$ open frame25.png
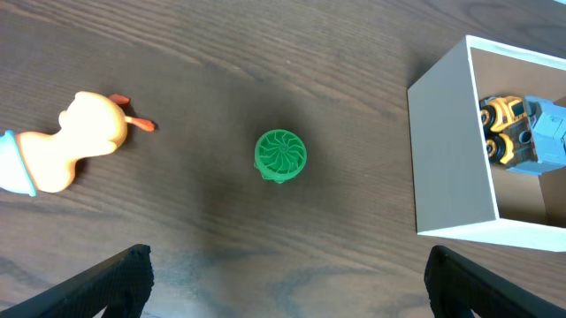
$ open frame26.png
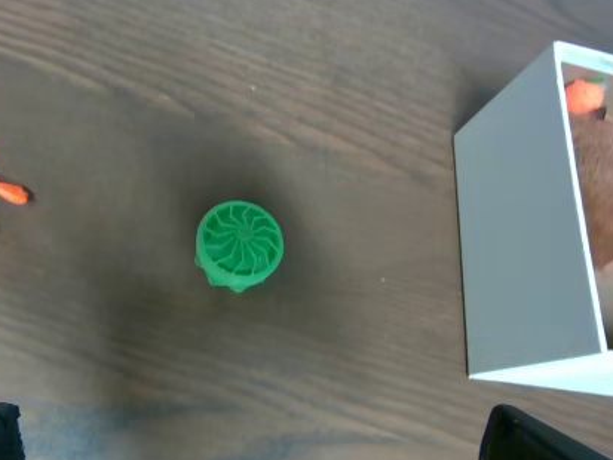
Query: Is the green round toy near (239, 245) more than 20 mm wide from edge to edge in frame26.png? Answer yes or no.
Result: yes
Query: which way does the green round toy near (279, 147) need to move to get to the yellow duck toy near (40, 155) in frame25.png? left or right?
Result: left
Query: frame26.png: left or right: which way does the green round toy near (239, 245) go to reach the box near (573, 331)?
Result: right
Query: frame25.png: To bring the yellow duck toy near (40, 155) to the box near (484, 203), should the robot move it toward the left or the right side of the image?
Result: right
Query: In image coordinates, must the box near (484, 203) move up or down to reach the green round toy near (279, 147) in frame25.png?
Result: up
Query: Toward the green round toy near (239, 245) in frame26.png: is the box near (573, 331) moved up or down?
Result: up
